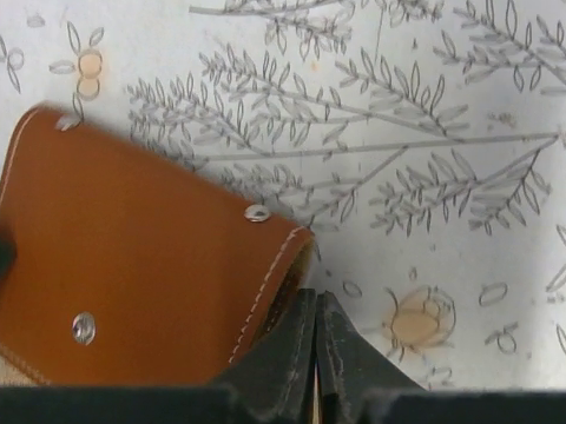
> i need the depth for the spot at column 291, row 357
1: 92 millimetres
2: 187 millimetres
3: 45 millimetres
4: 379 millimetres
1
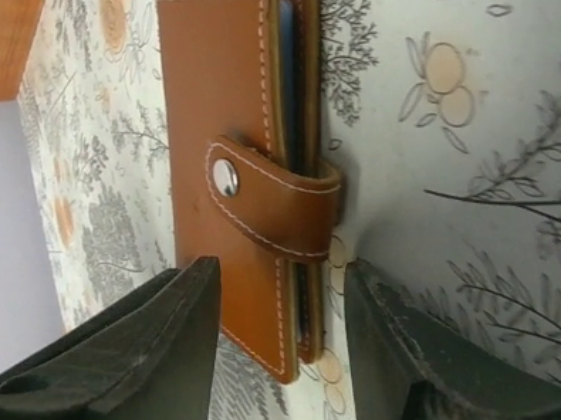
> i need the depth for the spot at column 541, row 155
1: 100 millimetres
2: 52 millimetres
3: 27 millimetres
1
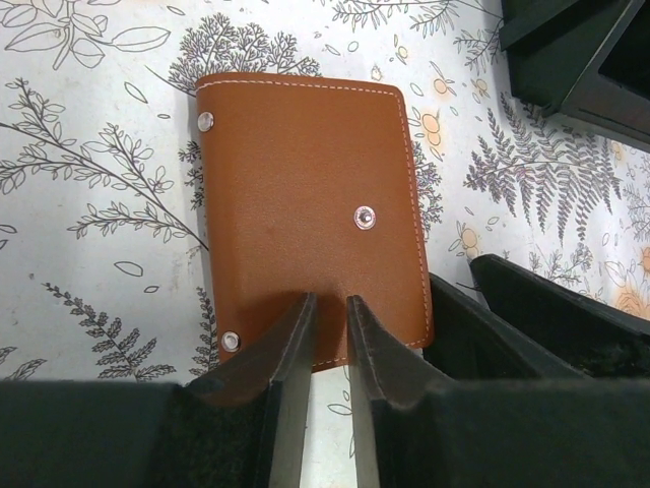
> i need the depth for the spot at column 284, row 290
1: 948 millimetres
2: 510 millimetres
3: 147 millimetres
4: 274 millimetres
3
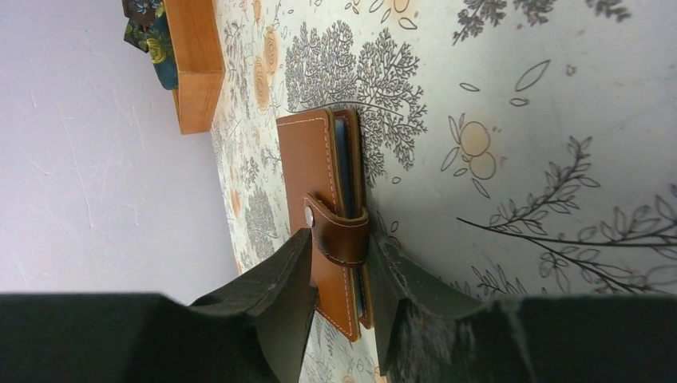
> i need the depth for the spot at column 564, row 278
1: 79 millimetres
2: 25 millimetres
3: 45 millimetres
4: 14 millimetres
1
